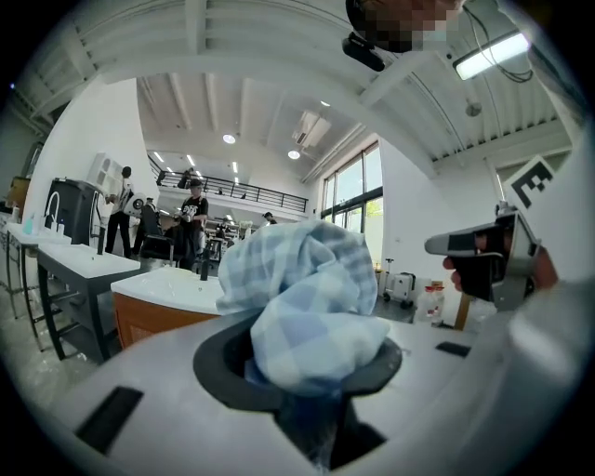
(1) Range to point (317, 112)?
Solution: ~3.97m
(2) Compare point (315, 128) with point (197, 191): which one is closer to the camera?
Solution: point (197, 191)
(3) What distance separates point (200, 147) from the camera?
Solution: ~5.19m
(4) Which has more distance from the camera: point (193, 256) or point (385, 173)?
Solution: point (385, 173)
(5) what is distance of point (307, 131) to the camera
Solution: ~4.27m
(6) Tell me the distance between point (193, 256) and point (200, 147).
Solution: ~6.31m
